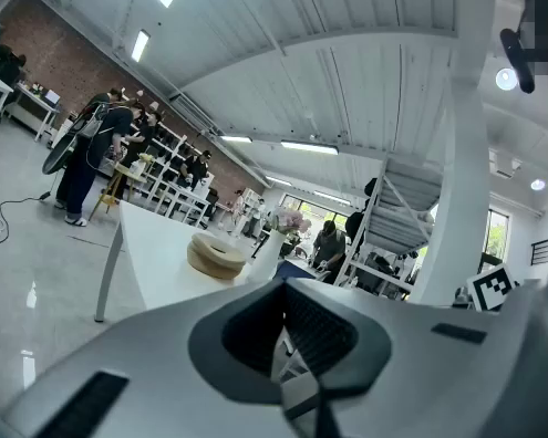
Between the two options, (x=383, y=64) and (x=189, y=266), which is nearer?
(x=189, y=266)

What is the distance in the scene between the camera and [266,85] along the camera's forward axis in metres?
2.193

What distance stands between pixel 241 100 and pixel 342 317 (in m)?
3.748

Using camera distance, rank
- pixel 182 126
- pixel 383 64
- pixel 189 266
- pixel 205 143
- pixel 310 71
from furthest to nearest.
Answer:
pixel 205 143
pixel 182 126
pixel 310 71
pixel 383 64
pixel 189 266

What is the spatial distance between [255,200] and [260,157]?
1386 mm

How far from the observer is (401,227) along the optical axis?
1202 mm

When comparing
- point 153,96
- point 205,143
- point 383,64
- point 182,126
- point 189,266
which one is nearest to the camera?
point 189,266

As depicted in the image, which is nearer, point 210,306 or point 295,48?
point 210,306

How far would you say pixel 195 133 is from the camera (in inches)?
168.72

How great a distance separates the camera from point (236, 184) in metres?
5.200

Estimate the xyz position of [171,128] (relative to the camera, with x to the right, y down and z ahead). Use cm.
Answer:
(-283.4, -236.2, 372.9)

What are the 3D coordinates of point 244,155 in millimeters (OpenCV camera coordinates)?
(-985, -2046, 5104)

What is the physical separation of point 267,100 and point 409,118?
7.594 ft

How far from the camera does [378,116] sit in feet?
5.831

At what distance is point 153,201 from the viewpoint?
399.8cm

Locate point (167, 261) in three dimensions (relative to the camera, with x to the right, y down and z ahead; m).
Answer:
(-0.338, 0.143, 0.488)

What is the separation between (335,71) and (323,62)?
182 mm

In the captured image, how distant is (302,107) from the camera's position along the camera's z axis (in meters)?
2.356

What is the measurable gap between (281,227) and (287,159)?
4272mm

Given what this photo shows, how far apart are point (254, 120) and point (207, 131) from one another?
1.828 meters

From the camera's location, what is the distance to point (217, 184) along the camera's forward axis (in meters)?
5.002

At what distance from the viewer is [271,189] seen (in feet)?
17.636
